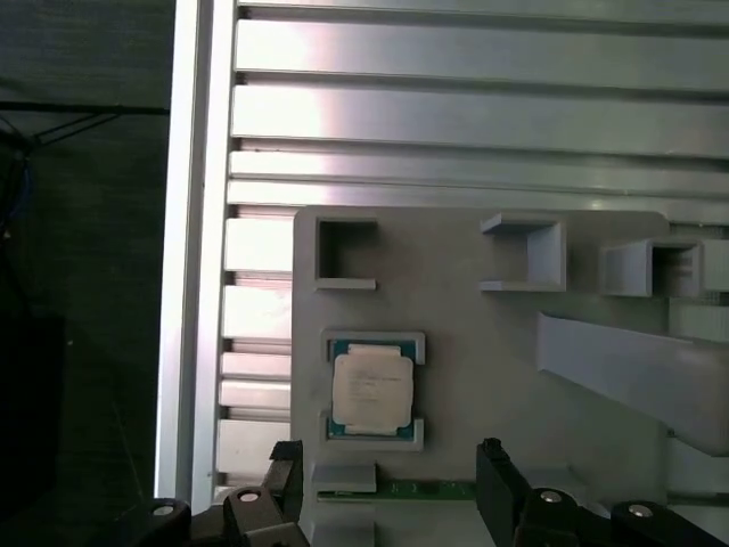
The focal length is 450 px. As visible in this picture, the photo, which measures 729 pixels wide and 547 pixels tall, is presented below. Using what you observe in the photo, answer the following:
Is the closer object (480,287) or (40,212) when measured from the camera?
(480,287)

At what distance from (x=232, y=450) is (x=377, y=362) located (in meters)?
0.104

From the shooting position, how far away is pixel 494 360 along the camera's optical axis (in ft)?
0.850

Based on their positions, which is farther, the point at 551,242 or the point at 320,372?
the point at 320,372

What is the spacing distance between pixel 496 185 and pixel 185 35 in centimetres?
20.6

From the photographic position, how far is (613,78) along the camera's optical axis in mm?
267

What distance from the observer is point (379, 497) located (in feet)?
0.771

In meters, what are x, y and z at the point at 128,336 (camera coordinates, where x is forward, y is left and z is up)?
(1.113, 0.580, -0.145)

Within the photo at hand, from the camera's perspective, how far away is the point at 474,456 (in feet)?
0.847

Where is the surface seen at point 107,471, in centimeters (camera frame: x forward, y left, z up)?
(110.4, 62.9, -47.6)

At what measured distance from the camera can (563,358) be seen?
0.231 meters

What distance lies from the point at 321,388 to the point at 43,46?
53.19 inches

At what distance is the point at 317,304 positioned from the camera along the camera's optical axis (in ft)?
0.854

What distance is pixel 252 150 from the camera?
27.1 centimetres

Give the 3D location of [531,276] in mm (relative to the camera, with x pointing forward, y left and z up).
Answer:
(255, -95, 1)

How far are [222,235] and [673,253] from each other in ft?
0.815

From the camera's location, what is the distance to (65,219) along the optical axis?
1.125 meters

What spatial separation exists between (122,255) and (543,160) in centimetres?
110.7

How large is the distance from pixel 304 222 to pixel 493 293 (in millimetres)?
116

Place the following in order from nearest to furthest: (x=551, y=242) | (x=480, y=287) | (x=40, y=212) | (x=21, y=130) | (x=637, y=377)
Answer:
(x=637, y=377)
(x=551, y=242)
(x=480, y=287)
(x=21, y=130)
(x=40, y=212)

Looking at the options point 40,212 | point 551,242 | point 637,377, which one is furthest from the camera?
point 40,212

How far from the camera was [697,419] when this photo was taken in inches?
4.91

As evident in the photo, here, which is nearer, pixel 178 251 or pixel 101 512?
pixel 178 251
